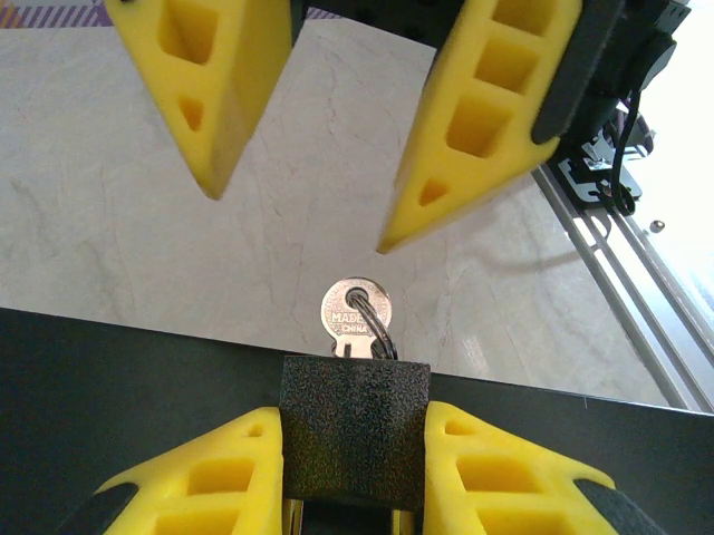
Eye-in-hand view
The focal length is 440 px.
Which object has the greater depth, pixel (21,232) or pixel (362,493)? That's pixel (21,232).
Quick one: depth of pixel (711,222), in centimeters? 40.5 centimetres or so.
In this photo, does pixel (46,293) lie less than 48 centimetres from the point the shot was taken from? Yes or no? Yes
Pixel (629,376) is how far from the camera, in centimeters? Roughly 31.4 centimetres.
ok so pixel (76,495) and pixel (355,107), which one is further away from the camera in this shot Pixel (355,107) is deeper.
